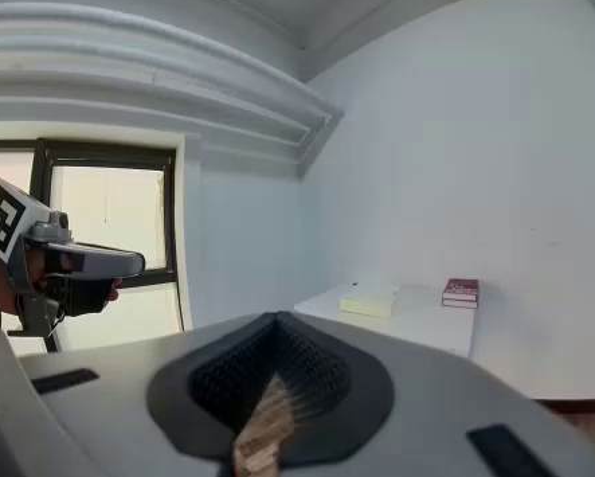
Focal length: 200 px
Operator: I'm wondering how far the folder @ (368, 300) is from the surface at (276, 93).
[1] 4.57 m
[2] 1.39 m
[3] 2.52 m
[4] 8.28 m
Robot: [2] 1.39 m
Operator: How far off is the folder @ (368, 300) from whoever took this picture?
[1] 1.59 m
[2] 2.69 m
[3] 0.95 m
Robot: [3] 0.95 m
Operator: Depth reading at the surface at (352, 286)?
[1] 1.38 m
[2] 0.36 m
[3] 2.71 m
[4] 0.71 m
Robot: [1] 1.38 m
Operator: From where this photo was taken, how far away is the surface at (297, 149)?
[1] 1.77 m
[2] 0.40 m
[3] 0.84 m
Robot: [1] 1.77 m
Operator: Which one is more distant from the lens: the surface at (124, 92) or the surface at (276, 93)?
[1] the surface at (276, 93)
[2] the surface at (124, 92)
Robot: [1] the surface at (276, 93)
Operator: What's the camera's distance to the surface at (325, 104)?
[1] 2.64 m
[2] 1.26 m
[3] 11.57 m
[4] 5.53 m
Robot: [2] 1.26 m
